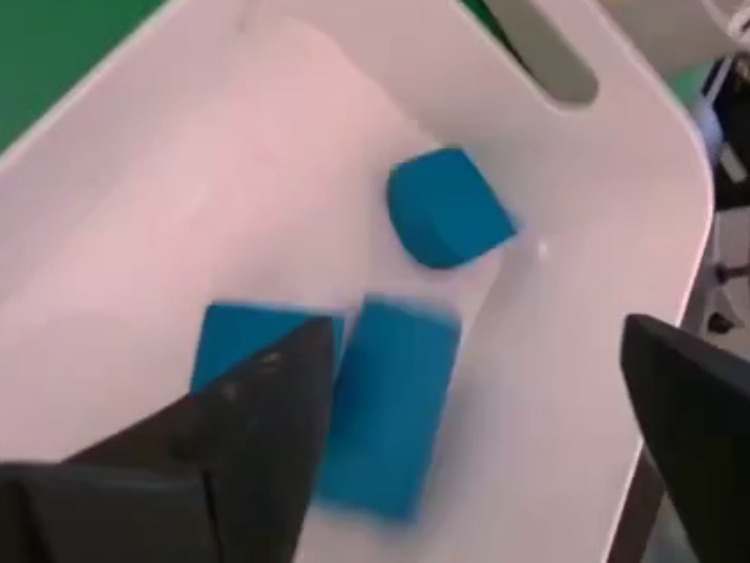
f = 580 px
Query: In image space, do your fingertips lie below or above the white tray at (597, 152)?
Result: In the picture, the fingertips are below the white tray at (597, 152).
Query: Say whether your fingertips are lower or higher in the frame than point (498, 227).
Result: The fingertips are lower in the frame.
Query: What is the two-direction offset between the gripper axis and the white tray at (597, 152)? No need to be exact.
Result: The alignment correction needed for the white tray at (597, 152) in the tool frame is 41 mm right and 24 mm up.
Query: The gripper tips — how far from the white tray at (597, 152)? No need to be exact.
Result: The distance separating the white tray at (597, 152) from the fingertips is 86 mm.
